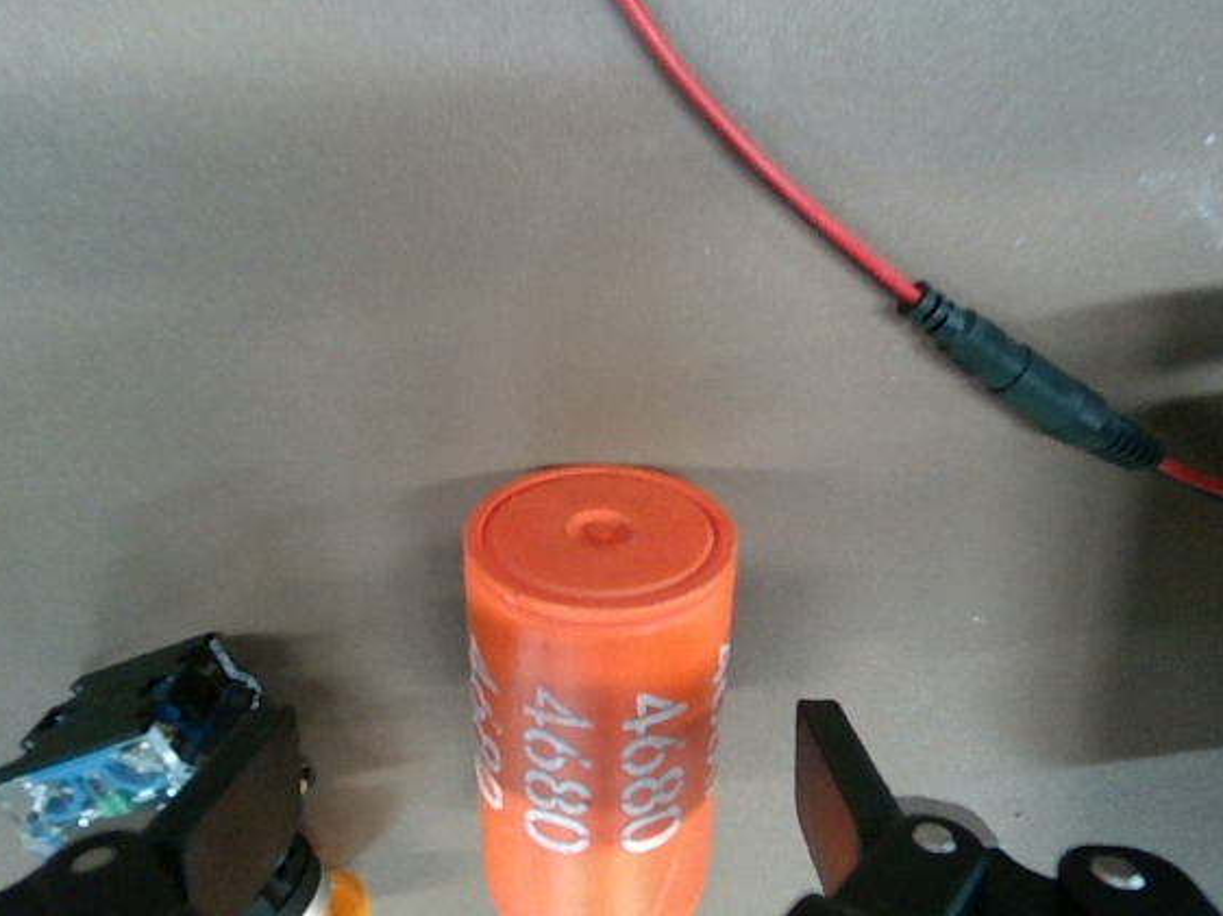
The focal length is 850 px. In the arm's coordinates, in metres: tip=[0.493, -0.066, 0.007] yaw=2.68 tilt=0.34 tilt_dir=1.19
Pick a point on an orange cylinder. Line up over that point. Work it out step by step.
Orange cylinder: pixel (599, 723)
Going straight down, the gripper lands at: (552, 722)
Gap right in the picture: about 0.009 m
Gap up in the picture: about 0.025 m
Picture right, in the arm's axes = (cos(yaw), sin(yaw)) = (cos(2.68), sin(2.68)) = (-0.895, 0.445)
Picture up, in the arm's axes = (-sin(yaw), cos(yaw)) = (-0.445, -0.895)
Move = gap right * picture right + gap up * picture up = 0.009 * (-0.895, 0.445) + 0.025 * (-0.445, -0.895) = (-0.019, -0.018) m
New position = tip + move = (0.493, -0.066) + (-0.019, -0.018) = (0.474, -0.084) m
Length of the move = sqrt((-0.019)^2 + (-0.018)^2) = 0.026 m
Already lined up (within 0.02 m)? 0.026 >= 0.02, so no
